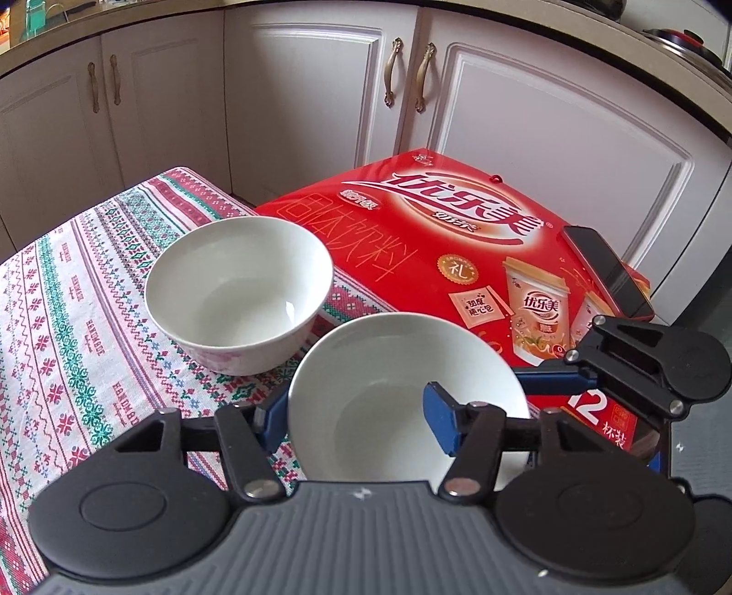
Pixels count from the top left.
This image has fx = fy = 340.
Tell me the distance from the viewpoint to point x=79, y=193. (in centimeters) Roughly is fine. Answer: 64 cm
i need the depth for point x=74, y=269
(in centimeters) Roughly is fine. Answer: 23 cm
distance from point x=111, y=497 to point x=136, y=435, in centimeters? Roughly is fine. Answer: 3 cm
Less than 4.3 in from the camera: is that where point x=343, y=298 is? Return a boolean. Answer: False
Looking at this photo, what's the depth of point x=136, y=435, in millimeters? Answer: 73 mm
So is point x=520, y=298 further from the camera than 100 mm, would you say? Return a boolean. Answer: True
